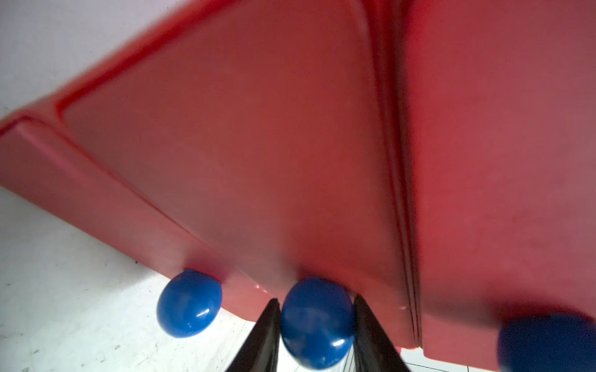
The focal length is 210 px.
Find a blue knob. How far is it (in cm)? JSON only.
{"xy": [189, 303], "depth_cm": 10.1}
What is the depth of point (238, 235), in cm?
7.1
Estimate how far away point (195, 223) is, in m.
0.070
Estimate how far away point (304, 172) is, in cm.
4.5
